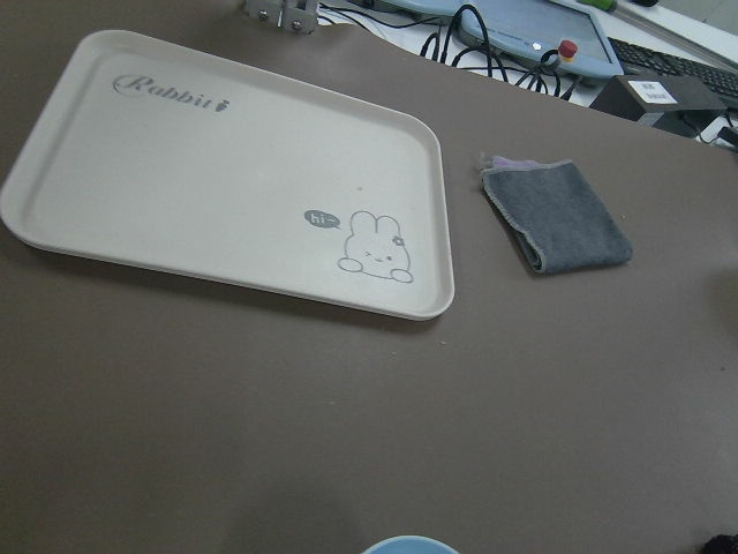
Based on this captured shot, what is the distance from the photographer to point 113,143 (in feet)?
1.277

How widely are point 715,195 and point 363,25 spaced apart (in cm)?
51.9

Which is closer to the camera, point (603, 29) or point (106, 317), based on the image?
point (106, 317)

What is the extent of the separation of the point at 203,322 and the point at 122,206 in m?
0.102

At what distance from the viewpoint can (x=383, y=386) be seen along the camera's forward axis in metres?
0.357

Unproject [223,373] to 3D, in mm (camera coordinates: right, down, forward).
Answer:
(-89, 57, 326)

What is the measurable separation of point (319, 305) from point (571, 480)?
21.0cm

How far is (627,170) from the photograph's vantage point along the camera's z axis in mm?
606

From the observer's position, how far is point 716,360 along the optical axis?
480 mm

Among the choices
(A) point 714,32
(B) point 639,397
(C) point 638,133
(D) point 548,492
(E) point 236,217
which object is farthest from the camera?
(A) point 714,32

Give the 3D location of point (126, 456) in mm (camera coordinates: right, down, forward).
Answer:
(-129, 93, 284)

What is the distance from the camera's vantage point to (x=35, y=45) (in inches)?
16.39

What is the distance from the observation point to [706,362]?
1.557ft

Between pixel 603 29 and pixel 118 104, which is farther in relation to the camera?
pixel 603 29

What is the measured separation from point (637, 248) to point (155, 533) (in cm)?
48.3

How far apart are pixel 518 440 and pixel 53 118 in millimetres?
396

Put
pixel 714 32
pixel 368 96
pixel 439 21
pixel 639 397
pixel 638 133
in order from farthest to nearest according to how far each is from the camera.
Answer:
pixel 714 32 → pixel 439 21 → pixel 638 133 → pixel 368 96 → pixel 639 397

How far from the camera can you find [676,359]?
464 millimetres

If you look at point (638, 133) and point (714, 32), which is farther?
point (714, 32)

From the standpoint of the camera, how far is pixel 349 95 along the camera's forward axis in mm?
512

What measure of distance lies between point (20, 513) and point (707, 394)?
496 millimetres

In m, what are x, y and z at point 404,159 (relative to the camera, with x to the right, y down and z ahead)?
(0.031, -0.109, 0.484)

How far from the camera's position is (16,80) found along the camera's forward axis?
15.47 inches
